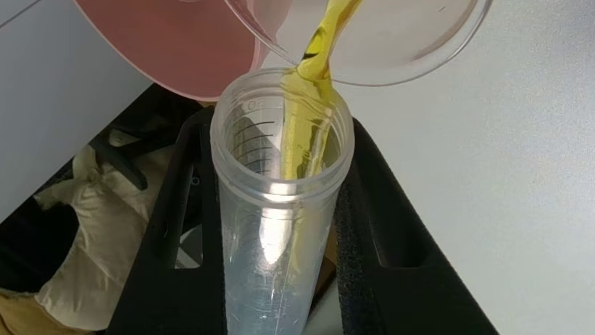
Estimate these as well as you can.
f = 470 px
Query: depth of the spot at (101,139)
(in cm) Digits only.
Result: 97.9
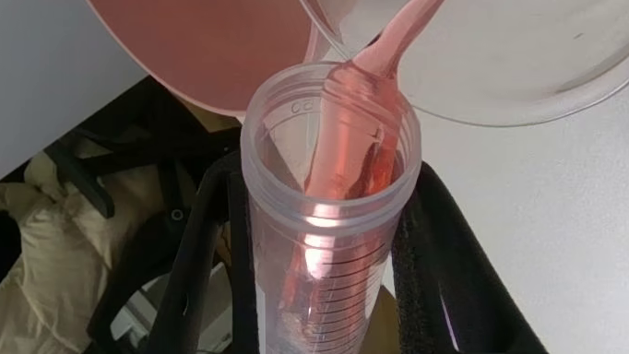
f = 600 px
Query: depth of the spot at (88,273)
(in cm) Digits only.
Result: 103.0
